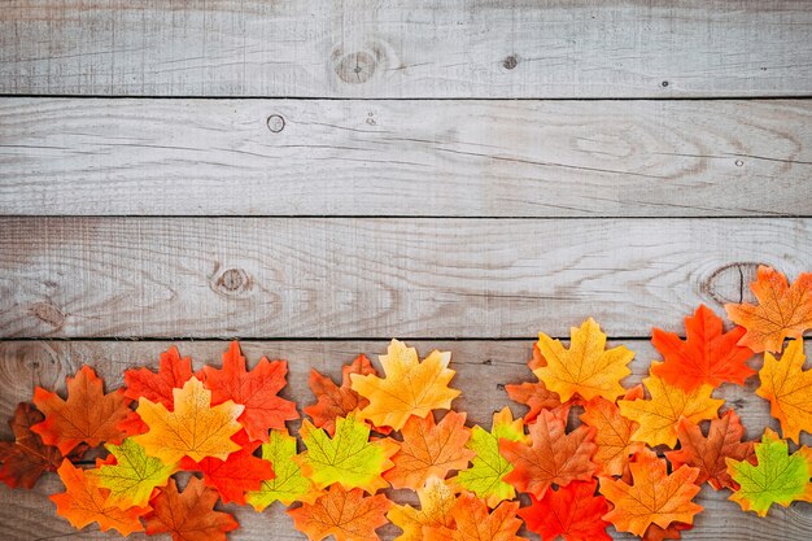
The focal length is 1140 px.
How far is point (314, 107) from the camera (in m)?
0.864
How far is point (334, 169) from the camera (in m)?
0.864
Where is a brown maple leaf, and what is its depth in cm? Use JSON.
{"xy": [550, 456], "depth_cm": 86.0}
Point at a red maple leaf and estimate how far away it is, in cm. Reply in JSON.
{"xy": [252, 392], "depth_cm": 86.2}
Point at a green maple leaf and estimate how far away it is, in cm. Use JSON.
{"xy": [345, 456], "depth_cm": 85.9}
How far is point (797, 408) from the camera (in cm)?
86.7
